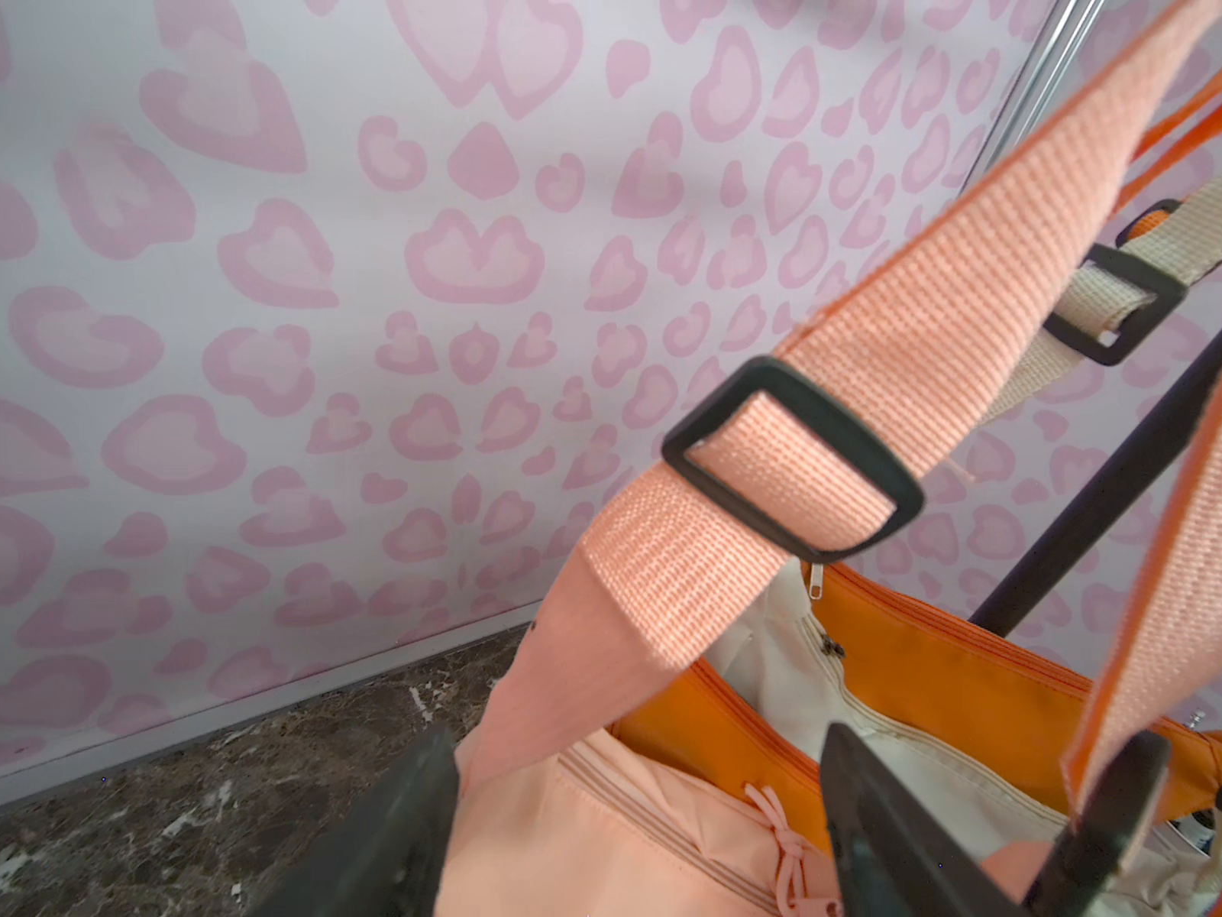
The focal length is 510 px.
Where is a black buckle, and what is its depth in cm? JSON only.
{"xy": [767, 377], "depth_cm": 8.8}
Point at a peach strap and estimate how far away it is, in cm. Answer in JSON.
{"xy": [914, 348], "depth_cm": 8.5}
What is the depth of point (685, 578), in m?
0.114
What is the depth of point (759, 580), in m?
0.112
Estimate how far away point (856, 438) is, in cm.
8.8
